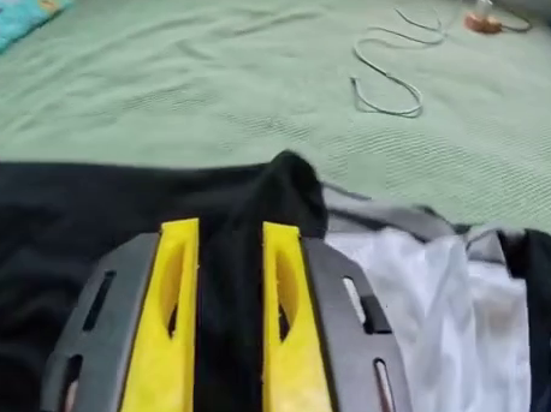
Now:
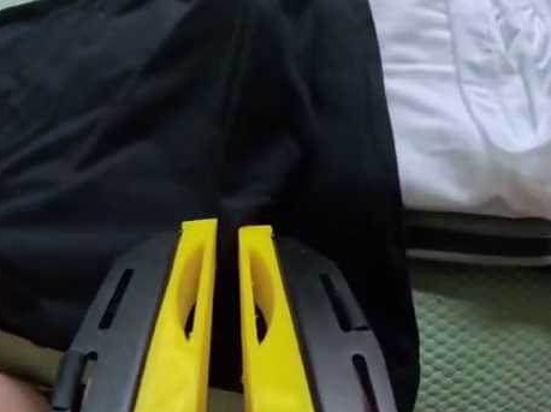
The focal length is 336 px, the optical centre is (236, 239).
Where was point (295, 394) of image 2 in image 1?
moved
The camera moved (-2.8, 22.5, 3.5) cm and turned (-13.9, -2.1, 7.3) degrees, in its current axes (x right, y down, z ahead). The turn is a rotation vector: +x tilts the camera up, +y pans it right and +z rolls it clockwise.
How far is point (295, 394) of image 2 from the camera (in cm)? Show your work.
In image 1: it moved, so can't triangulate
Estimated depth: about 6.6 cm
